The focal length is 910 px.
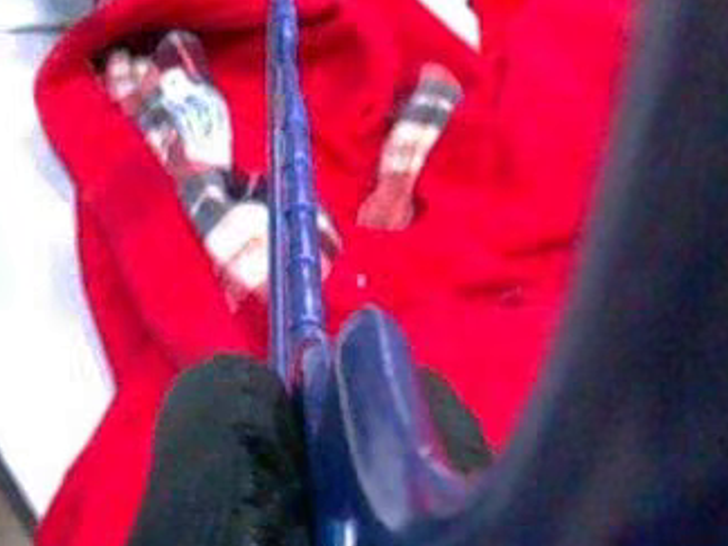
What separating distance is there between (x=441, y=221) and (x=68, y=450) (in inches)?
5.21

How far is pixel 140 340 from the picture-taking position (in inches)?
10.02

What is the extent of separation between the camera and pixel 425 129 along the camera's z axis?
1.053 ft

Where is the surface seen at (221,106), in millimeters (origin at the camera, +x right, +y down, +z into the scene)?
(-46, -53, 292)

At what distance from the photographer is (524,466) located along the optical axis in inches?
2.04

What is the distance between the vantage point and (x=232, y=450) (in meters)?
0.07

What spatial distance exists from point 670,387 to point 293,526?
33mm

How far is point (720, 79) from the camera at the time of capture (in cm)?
4.0

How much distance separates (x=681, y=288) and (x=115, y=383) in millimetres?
229

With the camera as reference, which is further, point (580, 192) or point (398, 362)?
point (580, 192)

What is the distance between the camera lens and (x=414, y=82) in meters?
0.34

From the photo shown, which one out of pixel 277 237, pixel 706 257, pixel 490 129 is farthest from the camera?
pixel 490 129

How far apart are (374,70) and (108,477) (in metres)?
0.18

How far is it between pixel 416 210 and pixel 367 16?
0.08 m

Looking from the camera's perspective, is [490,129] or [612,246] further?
[490,129]

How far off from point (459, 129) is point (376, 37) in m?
0.05

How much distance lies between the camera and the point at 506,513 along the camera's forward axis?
0.175 ft

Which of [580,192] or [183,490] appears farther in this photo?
[580,192]

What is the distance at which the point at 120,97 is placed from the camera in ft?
0.99

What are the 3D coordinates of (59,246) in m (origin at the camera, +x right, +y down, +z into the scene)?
(-0.099, -0.009, 0.288)

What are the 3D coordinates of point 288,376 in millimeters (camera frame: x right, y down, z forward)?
(-8, 11, 92)

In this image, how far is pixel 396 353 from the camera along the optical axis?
2.88 inches

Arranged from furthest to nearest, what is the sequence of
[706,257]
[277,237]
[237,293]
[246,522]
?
1. [237,293]
2. [277,237]
3. [246,522]
4. [706,257]
